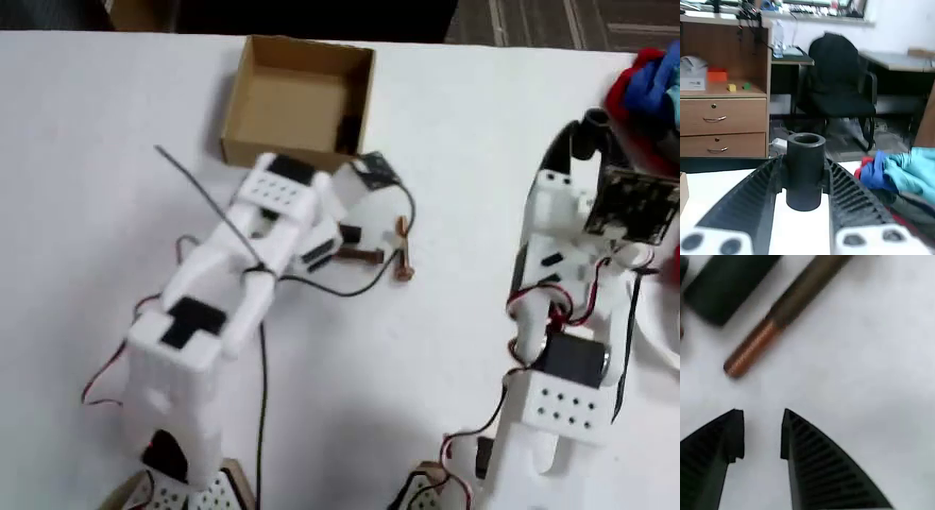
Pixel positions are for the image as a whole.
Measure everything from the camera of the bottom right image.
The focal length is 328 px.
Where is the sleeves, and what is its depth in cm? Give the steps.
Position in the image: (735, 268)
Endpoints: (712, 256), (755, 288)
Apparent size = √((755 - 712)² + (288 - 256)²) = 54 px
Actual size ≈ 1.8 cm
Depth = focal length · actual size / apparent size = 328 · 1.8 / 54 = 10.9 cm
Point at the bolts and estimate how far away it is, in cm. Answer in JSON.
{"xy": [807, 294], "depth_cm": 12.3}
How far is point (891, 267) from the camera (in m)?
0.13
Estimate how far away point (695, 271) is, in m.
0.13
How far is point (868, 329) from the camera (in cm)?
13.7
